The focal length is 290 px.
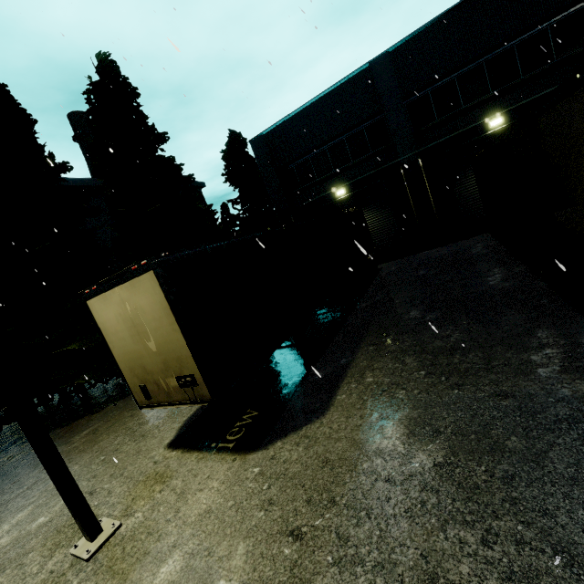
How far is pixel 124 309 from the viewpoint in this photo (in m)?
5.02

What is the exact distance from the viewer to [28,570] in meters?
4.29

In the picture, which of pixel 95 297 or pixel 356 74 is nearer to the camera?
pixel 95 297

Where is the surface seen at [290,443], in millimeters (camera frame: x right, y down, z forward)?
(-23, 2506, 4816)

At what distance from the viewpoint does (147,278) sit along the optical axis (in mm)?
4523

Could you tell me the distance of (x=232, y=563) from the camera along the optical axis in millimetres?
3240

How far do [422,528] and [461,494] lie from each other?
0.56 metres

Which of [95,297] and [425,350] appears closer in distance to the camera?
[95,297]

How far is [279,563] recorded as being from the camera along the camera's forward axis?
3.05 meters

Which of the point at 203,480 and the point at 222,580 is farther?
the point at 203,480

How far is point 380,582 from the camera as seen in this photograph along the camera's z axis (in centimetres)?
257

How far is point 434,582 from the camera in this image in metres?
2.43

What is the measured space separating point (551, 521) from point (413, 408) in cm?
204

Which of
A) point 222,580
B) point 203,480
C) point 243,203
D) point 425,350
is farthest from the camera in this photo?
point 243,203

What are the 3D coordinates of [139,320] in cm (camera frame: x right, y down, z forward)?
(-259, 49, 494)

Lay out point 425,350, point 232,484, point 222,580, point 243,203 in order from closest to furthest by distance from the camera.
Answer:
point 222,580 < point 232,484 < point 425,350 < point 243,203

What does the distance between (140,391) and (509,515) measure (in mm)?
5734

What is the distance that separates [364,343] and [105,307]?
5.80 metres

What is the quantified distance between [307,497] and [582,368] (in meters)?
4.15

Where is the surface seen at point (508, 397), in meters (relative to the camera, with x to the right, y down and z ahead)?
(2.99, 1.46, 4.04)

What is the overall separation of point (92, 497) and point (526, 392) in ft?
24.6

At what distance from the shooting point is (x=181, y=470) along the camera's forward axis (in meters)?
5.25

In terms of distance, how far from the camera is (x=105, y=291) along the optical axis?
5.08m
